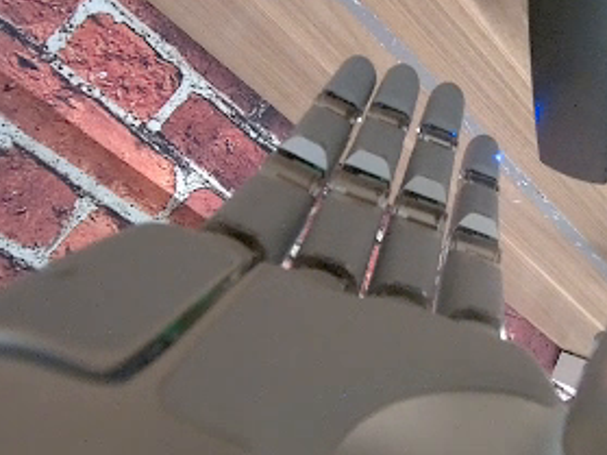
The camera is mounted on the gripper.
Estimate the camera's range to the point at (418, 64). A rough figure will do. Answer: 28 cm from the camera.
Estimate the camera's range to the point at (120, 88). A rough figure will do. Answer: 50 cm from the camera.
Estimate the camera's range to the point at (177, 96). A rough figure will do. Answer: 51 cm from the camera.
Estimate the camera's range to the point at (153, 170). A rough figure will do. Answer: 52 cm from the camera.
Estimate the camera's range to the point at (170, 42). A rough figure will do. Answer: 50 cm from the camera.
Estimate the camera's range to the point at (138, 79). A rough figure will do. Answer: 50 cm from the camera.
